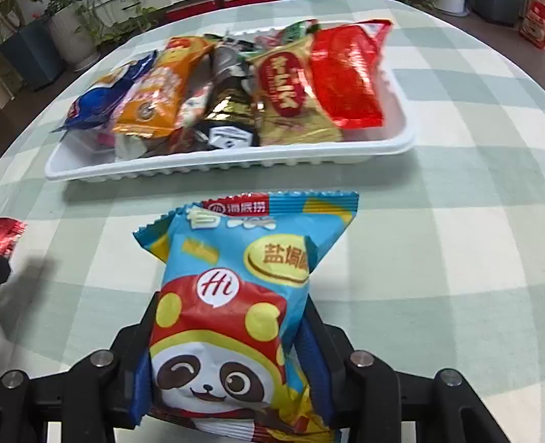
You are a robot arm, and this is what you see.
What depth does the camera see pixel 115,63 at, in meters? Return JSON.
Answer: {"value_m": 0.373}
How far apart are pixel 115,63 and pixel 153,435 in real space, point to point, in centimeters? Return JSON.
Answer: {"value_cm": 45.3}
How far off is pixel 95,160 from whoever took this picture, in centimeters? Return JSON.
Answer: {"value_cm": 23.9}
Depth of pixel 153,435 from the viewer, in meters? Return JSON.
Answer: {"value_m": 0.116}
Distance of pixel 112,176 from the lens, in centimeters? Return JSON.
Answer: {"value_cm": 21.3}
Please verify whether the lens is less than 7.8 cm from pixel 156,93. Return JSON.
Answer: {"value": false}
